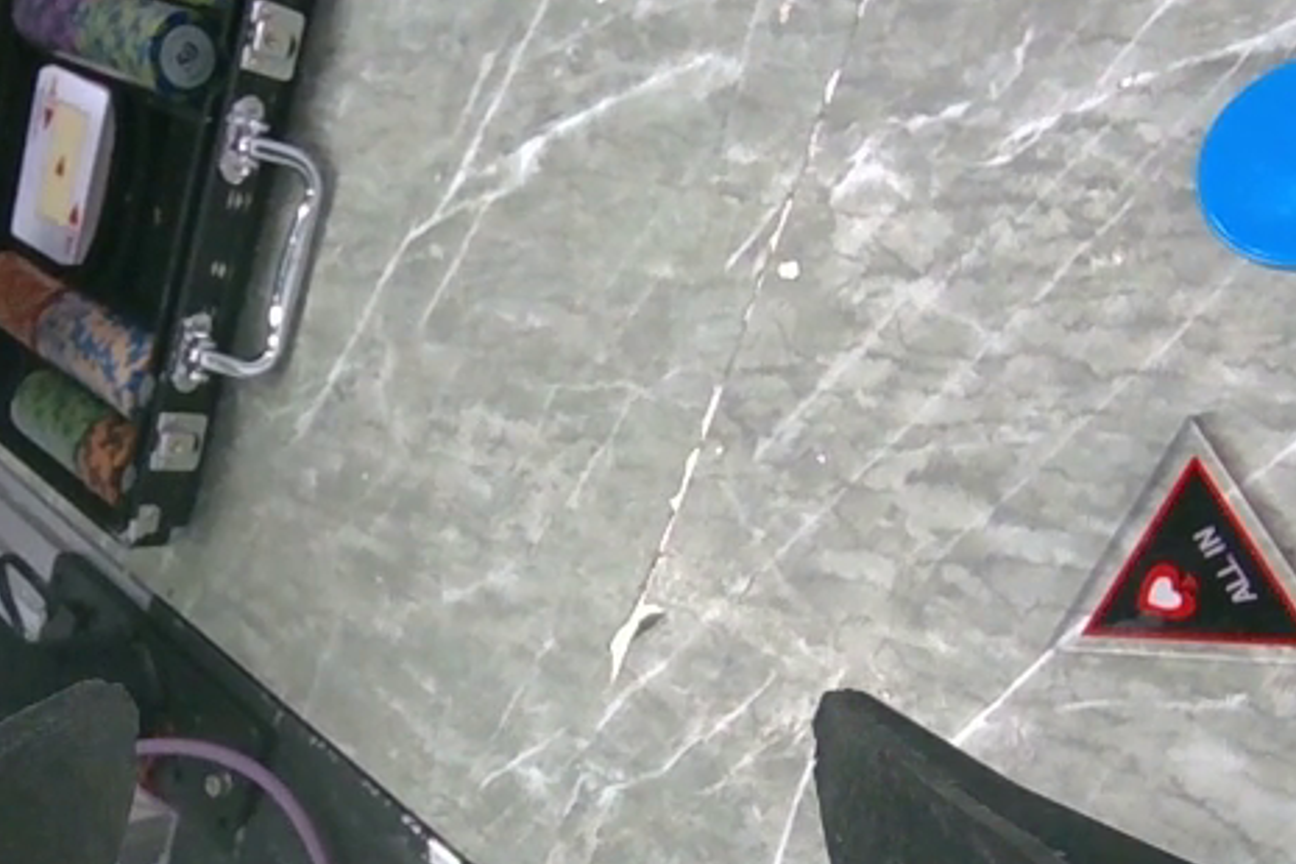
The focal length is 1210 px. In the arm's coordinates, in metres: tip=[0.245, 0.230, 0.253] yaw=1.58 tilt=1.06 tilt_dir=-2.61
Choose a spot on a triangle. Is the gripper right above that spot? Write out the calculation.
Triangle: pixel (1194, 595)
Where the gripper would land: (1092, 612)
Gap right in the image ~ 0.025 m
Gap up in the image ~ 0.006 m
Image right, in the arm's axes = (cos(yaw), sin(yaw)) = (cos(1.58), sin(1.58)) = (-0.009, 1.000)
Image up, in the arm's axes = (-sin(yaw), cos(yaw)) = (-1.000, -0.009)
Move = gap right * image right + gap up * image up = 0.025 * (-0.009, 1.000) + 0.006 * (-1.000, -0.009) = (-0.006, 0.025) m
Goal = tip + move = (0.245, 0.230) + (-0.006, 0.025) = (0.239, 0.255) m
Distance to move = sqrt((-0.006)**2 + 0.025**2) = 0.026 m
Lined up (within 0.02 m)? 0.026 >= 0.02, so no
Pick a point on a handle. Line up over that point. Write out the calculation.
Handle: pixel (252, 149)
Where the gripper would land: (1092, 612)
Gap right in the image ~ -0.325 m
Gap up in the image ~ 0.186 m
Image right, in the arm's axes = (cos(yaw), sin(yaw)) = (cos(1.58), sin(1.58)) = (-0.009, 1.000)
Image up, in the arm's axes = (-sin(yaw), cos(yaw)) = (-1.000, -0.009)
Move = gap right * image right + gap up * image up = -0.325 * (-0.009, 1.000) + 0.186 * (-1.000, -0.009) = (-0.183, -0.327) m
Goal = tip + move = (0.245, 0.230) + (-0.183, -0.327) = (0.062, -0.097) m
Distance to move = sqrt((-0.183)**2 + (-0.327)**2) = 0.375 m
Lined up already (within 0.02 m)? 0.375 >= 0.02, so no
